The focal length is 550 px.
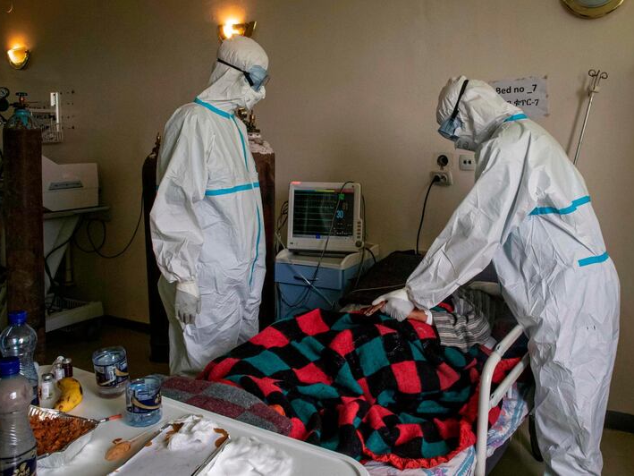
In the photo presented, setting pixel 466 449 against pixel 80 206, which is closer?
pixel 466 449

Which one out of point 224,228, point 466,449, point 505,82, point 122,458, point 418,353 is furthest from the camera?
point 505,82

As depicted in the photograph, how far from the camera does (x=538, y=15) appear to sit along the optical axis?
7.84 ft

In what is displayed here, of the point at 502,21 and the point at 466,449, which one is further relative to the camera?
the point at 502,21

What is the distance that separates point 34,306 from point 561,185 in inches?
98.2

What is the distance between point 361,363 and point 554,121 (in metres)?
1.50

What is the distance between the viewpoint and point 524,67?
245 centimetres

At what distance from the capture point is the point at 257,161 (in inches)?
103

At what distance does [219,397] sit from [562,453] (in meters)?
1.10

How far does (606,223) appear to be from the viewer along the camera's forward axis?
239 centimetres

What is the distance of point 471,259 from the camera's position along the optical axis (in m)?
1.65

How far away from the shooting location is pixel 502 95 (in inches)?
98.4

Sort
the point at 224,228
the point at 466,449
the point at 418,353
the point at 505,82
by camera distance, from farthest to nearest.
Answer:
the point at 505,82, the point at 224,228, the point at 418,353, the point at 466,449

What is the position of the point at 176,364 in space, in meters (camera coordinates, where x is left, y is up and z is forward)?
(0.56, -0.51, 2.21)

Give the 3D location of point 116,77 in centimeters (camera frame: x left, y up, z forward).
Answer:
(130, 104, 357)

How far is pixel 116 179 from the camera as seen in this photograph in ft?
12.1

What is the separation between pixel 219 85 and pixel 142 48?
1605mm

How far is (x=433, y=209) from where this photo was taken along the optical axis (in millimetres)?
2721

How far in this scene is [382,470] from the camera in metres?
1.30

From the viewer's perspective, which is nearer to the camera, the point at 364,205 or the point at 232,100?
the point at 232,100

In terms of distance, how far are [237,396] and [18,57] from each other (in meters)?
3.79

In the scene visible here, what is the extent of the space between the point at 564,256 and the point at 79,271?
11.3 feet

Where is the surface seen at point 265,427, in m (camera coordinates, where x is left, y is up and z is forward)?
(0.11, -0.42, 1.21)
